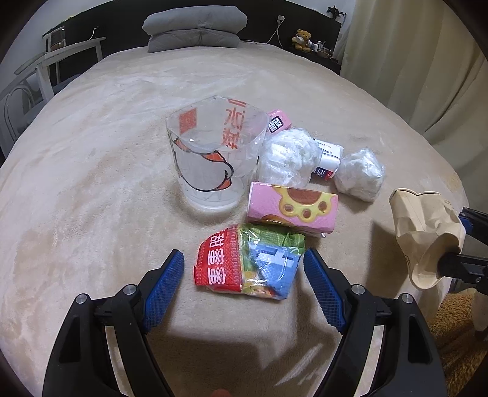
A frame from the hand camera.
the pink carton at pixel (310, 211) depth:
0.12 m.
